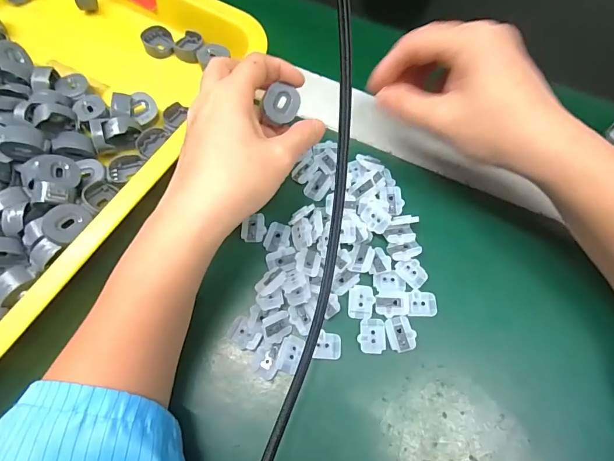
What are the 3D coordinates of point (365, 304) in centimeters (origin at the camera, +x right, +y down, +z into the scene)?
(3.8, 4.9, 24.8)

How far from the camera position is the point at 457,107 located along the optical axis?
0.214m

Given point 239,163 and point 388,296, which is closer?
point 239,163

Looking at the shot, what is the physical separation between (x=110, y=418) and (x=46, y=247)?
0.133m

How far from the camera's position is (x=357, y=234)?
0.854 feet

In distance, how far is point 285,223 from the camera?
0.890 ft

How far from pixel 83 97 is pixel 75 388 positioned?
0.234 metres

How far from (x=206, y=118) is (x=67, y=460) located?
17.7 centimetres

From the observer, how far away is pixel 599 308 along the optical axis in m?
0.237

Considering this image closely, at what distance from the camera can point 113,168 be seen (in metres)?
0.281

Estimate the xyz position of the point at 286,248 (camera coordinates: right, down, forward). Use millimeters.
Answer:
(-14, 13, 259)

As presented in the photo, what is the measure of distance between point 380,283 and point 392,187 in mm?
75

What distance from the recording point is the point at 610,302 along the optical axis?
0.234m

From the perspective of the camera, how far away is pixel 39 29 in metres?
0.358

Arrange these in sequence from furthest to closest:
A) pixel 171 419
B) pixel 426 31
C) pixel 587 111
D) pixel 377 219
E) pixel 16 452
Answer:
pixel 587 111, pixel 377 219, pixel 426 31, pixel 171 419, pixel 16 452

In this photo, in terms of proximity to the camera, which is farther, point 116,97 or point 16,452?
point 116,97

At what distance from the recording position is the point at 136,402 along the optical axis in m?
0.179

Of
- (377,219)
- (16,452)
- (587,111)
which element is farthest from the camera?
(587,111)

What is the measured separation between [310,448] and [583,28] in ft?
1.840

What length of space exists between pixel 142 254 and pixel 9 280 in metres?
0.113

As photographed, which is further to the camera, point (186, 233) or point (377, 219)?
point (377, 219)

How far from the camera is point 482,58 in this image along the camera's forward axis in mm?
203

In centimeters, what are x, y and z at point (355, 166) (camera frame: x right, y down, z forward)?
(3.7, -4.9, 28.9)
